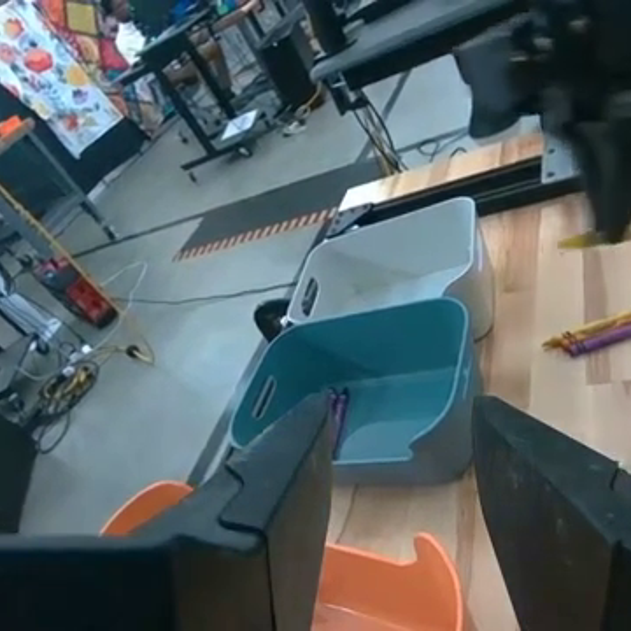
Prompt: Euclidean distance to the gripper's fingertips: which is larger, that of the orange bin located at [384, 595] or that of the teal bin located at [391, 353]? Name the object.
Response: the teal bin

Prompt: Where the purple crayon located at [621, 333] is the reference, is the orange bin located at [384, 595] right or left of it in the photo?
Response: left

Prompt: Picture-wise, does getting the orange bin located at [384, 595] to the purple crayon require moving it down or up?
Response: up

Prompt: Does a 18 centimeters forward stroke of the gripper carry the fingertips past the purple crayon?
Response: no

